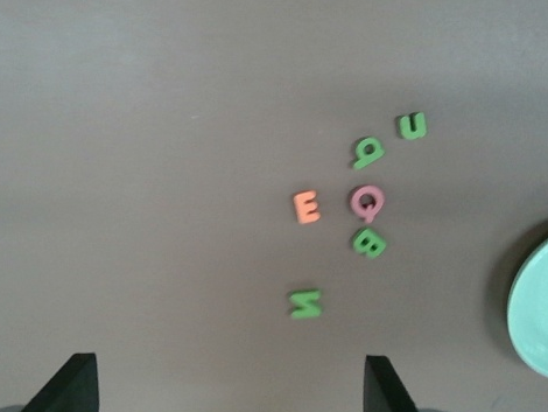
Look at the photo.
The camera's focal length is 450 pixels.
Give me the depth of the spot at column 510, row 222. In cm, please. Approximately 49.2 cm.
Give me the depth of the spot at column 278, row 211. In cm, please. Approximately 47.6 cm.
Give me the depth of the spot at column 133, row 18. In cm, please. Approximately 41.8 cm.
